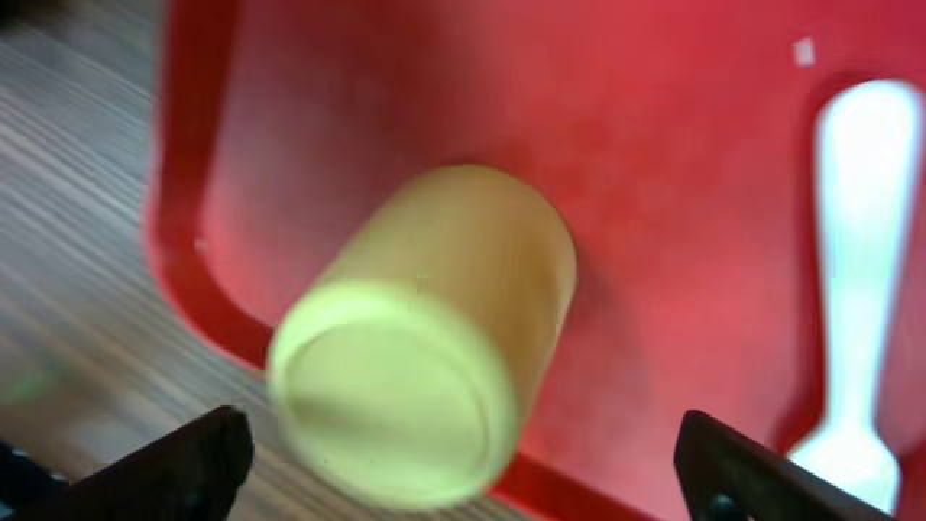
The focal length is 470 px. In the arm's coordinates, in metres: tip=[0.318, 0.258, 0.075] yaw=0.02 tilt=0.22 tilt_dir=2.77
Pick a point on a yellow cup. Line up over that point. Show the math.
Yellow cup: at (413, 346)
Going straight down, the gripper lands at: (457, 431)
Error right in the image ≈ -0.009 m
Error up in the image ≈ 0.018 m
Image right, in the arm's axes = (cos(yaw), sin(yaw)) = (cos(0.02), sin(0.02)) = (1.000, 0.020)
Image up, in the arm's axes = (-sin(yaw), cos(yaw)) = (-0.020, 1.000)
Move = error right · image right + error up · image up = -0.009 · (1.000, 0.020) + 0.018 · (-0.020, 1.000) = (-0.009, 0.018) m
Goal = tip + move = (0.318, 0.258) + (-0.009, 0.018) = (0.309, 0.276) m
Distance to move = √((-0.009)² + 0.018²) = 0.02012 m
Already lined up (within 0.02 m)? 0.02012 ≥ 0.02, so no
